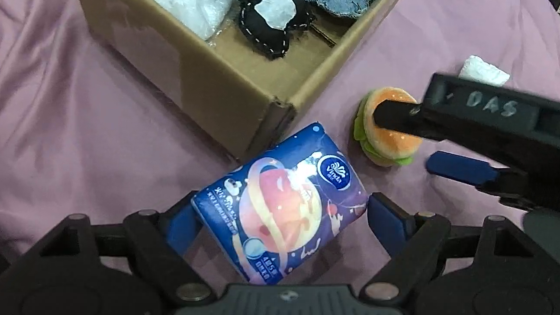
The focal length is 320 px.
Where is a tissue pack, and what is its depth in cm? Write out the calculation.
Location: (273, 211)
Opposite edges: (253, 160), (317, 249)
Size in pixels = √((317 − 253)² + (249 − 160)²) = 110 px
True size ≈ 4.5 cm
Depth = focal length × true size ÷ size in pixels = 320 × 4.5 ÷ 110 = 13.1 cm
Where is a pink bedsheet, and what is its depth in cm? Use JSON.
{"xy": [54, 130], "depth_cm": 16.5}
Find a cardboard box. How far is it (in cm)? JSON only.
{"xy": [244, 98], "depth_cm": 12.4}
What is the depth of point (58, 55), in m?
0.179
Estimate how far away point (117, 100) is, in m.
0.185
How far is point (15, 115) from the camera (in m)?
0.158
